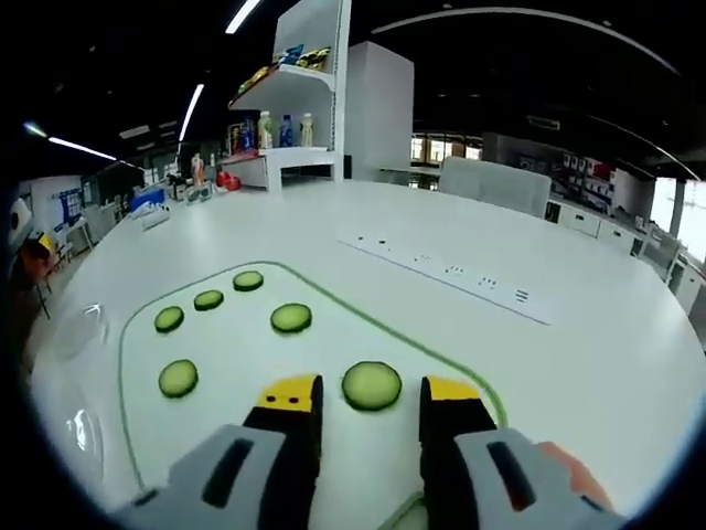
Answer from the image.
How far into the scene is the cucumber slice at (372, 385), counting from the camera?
About 11.8 cm
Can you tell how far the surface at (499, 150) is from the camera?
About 444.3 cm
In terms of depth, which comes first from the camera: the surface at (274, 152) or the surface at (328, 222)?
The surface at (328, 222)
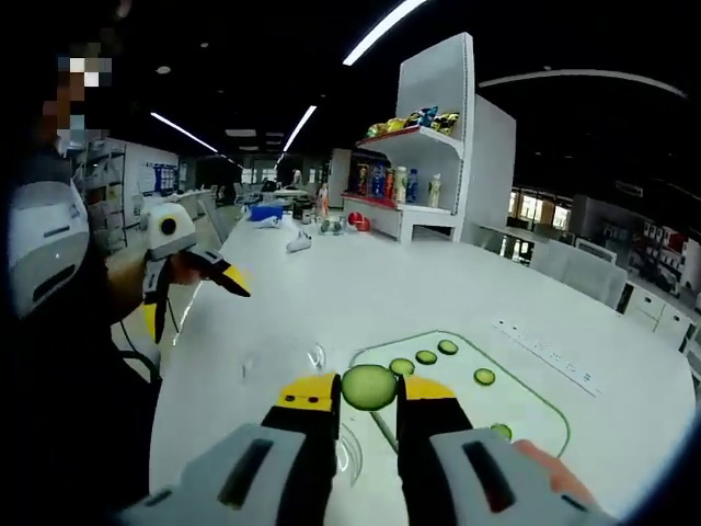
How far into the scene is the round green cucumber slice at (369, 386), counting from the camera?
About 10.8 cm
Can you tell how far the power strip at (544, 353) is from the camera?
About 30.2 cm
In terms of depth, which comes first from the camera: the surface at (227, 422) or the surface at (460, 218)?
The surface at (227, 422)
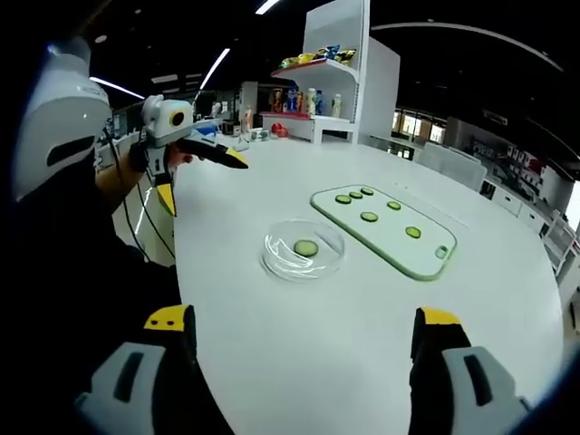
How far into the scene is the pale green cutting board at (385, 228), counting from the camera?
About 30.9 cm
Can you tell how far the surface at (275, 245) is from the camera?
About 26.6 cm
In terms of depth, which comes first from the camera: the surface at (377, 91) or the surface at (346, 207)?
The surface at (346, 207)
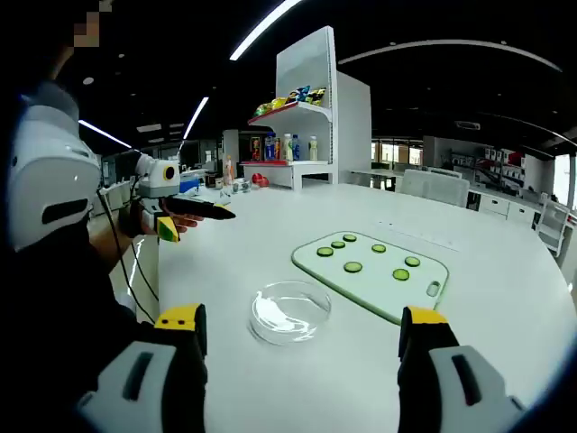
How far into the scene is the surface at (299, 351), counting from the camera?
About 17.3 cm
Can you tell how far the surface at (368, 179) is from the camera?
About 329.3 cm
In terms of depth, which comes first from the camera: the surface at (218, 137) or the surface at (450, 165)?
The surface at (450, 165)
